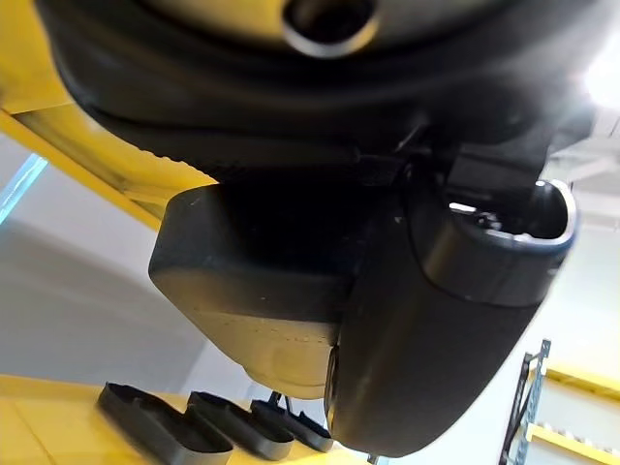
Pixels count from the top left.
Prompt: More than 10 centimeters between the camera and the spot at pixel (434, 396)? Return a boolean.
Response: False

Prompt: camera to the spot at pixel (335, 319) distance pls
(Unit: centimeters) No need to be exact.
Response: 8 centimeters

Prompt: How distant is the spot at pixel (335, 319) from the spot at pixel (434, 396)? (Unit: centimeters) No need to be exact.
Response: 3 centimeters

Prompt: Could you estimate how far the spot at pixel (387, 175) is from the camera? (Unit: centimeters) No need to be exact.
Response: 7 centimeters

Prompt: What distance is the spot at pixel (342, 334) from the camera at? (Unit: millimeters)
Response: 79 millimeters

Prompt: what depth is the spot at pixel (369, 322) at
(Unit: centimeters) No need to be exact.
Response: 7 centimeters

